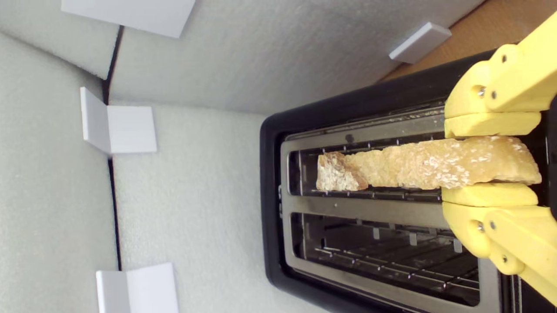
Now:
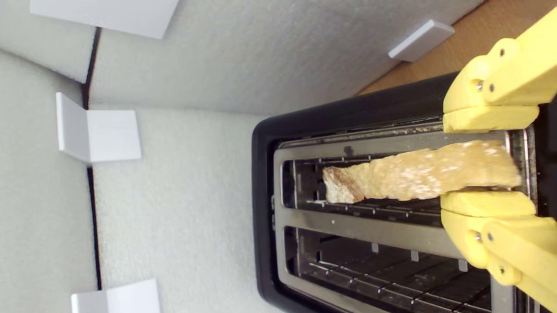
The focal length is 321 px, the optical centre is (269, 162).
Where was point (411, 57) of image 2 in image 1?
[410, 59]
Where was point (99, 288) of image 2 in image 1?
[119, 269]
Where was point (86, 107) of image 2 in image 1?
[106, 102]
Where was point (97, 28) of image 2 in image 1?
[120, 27]
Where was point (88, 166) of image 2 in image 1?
[109, 157]
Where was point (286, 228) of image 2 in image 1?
[292, 214]
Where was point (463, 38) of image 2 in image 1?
[459, 41]
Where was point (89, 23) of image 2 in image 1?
[113, 22]
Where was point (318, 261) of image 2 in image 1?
[323, 247]
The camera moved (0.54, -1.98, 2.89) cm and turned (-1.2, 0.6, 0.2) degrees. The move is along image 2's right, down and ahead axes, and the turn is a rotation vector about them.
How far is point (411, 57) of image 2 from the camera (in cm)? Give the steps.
In image 1: (410, 59)
Lens distortion: small
Without the rotation = (410, 59) rotated by (1.2, -0.6, -0.2) degrees = (407, 52)
Shift in y = 52 − 57 = -5 px, too small to triangulate
Depth by eye ≈ 52.5 cm
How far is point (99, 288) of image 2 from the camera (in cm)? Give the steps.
In image 1: (119, 269)
Lens distortion: small
Without the rotation = (119, 269) rotated by (1.2, -0.6, -0.2) degrees = (116, 263)
Shift in y = 263 − 288 = -25 px
Pixels from centre = 263 − 162 = 101 px
Depth = (focal length × move down − pixels from centre × move ahead) / shift = (321 × (-1.98) − 101 × 2.89) / (-25) = (-635.58 − 291.89) / (-25) = -927.47 / (-25) = 37.1 cm
